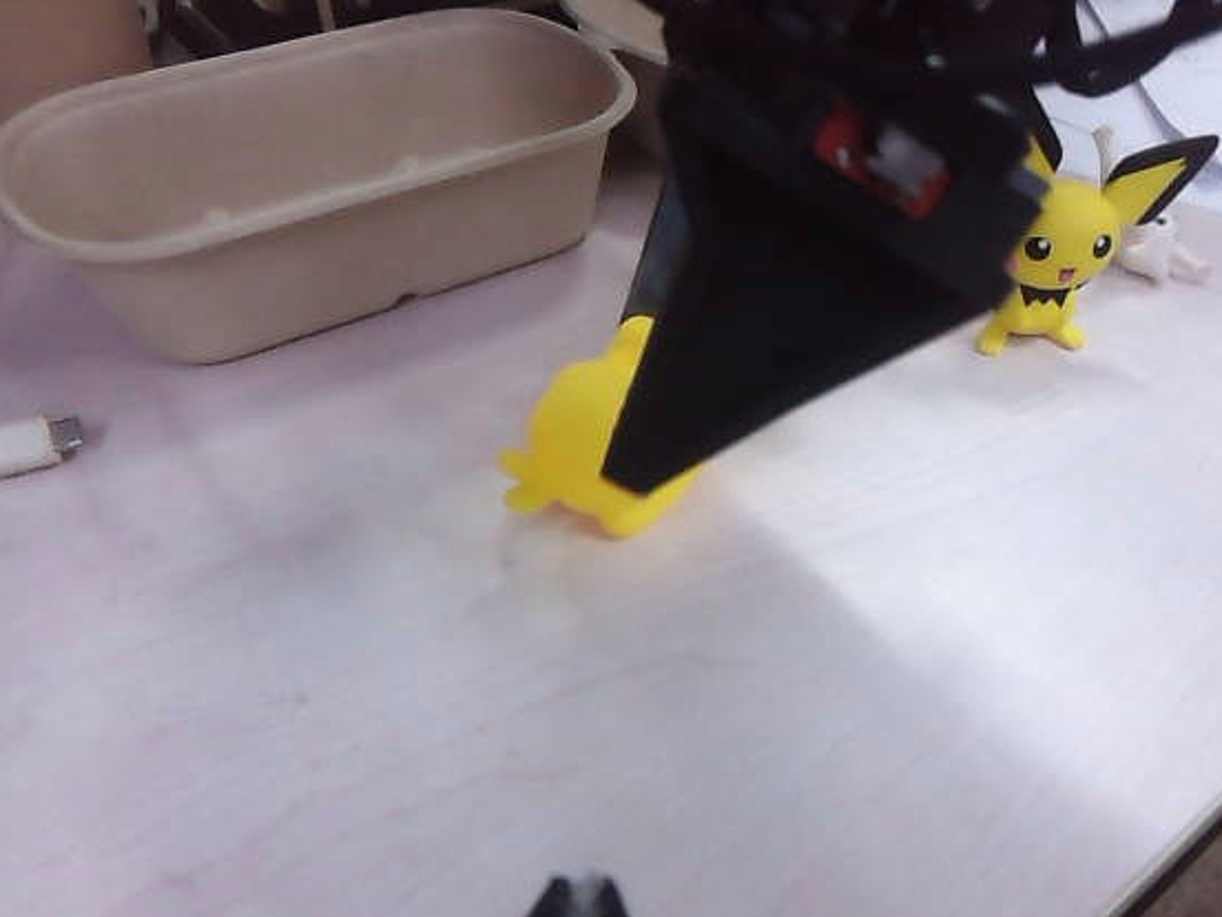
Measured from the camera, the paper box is 13.8 in away.
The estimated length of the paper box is 6.1 in.
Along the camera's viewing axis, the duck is 9.0 in out.
